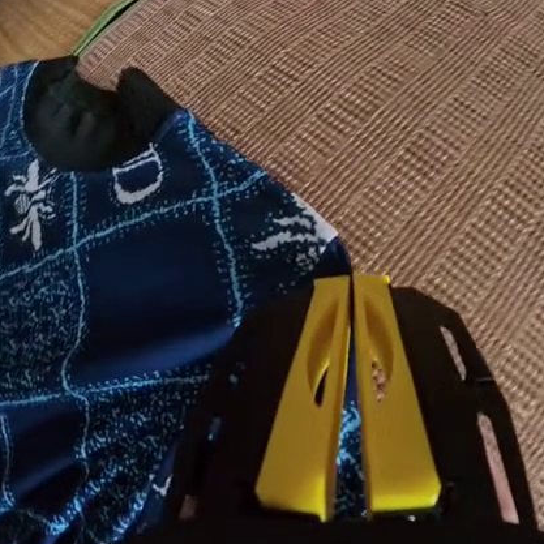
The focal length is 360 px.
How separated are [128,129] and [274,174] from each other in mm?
118

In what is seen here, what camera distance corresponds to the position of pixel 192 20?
25.8cm

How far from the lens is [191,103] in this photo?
0.239 m

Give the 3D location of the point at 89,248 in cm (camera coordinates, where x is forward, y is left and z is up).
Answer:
(23.0, 12.1, 1.5)

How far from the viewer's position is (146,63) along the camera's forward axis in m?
0.262

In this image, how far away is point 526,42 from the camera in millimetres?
187

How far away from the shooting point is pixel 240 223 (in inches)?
8.17

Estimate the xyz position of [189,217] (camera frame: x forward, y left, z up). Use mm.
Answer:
(218, 50, 32)

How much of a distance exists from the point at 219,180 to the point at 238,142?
0.027 metres

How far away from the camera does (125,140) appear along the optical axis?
24.4cm

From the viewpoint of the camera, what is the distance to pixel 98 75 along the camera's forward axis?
0.274m

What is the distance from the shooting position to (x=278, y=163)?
0.208 meters

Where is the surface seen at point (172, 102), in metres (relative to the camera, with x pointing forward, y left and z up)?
(0.241, 0.073, 0.116)

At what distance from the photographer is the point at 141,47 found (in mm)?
265
